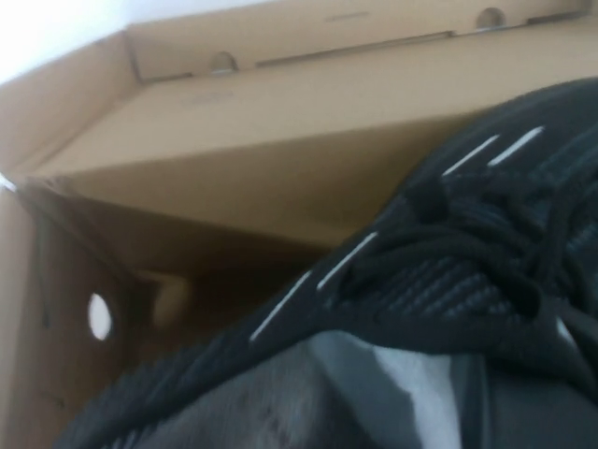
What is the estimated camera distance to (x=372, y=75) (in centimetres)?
32.3

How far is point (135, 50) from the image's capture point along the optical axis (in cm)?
41.5

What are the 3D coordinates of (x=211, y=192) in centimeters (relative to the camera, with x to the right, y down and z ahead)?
(-3.8, -1.8, 26.7)

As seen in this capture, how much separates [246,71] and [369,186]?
0.582 feet

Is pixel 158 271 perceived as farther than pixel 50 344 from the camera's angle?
Yes

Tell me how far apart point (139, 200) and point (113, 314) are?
9.2cm

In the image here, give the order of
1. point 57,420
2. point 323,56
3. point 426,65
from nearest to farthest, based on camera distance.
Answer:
point 57,420
point 426,65
point 323,56

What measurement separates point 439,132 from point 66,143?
0.603ft

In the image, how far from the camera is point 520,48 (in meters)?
0.325

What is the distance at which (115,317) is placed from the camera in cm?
33.0

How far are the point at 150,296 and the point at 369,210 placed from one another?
0.148 m

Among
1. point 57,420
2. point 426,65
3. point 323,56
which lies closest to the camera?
point 57,420

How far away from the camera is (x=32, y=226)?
0.837 ft

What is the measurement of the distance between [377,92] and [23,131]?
6.80 inches

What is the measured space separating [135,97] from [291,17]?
0.409 feet

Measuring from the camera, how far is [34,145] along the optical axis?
274mm

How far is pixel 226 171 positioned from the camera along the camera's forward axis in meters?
0.255

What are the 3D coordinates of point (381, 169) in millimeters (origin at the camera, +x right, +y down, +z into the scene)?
(42, -28, 258)

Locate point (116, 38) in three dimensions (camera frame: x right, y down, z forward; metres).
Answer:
(-0.123, -0.135, 0.399)

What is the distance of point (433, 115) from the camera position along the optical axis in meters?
0.235

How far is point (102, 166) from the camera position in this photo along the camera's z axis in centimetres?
25.0

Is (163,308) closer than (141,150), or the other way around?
(141,150)

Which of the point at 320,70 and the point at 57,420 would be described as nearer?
the point at 57,420
